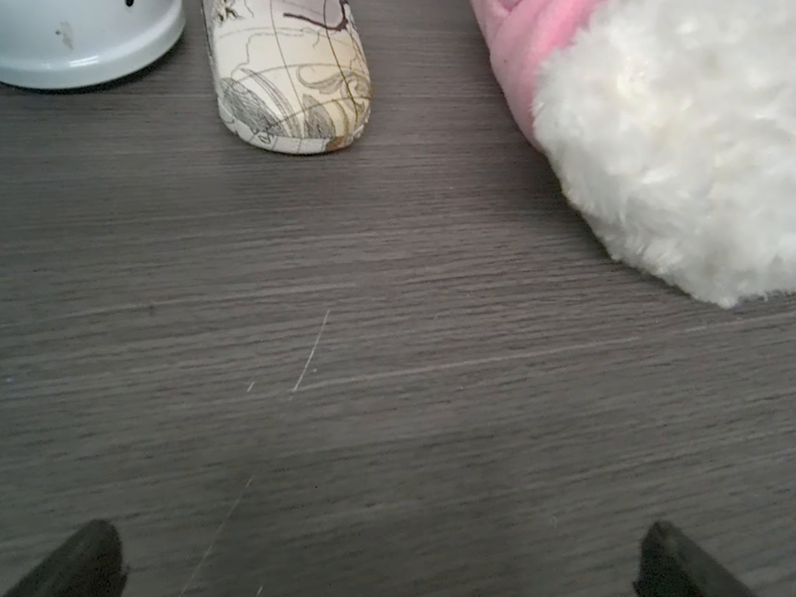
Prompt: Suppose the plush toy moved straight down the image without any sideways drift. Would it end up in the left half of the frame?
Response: no

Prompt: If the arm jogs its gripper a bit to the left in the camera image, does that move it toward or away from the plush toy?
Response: away from

